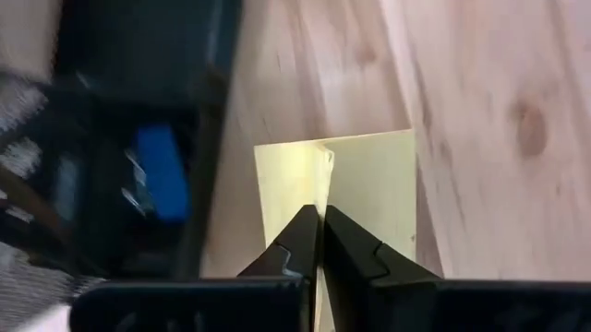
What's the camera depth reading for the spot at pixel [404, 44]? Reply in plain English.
Approximately 16.3 centimeters.
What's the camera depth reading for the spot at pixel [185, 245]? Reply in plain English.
Approximately 16.0 centimeters.
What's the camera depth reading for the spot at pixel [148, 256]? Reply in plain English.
Approximately 16.2 centimeters.
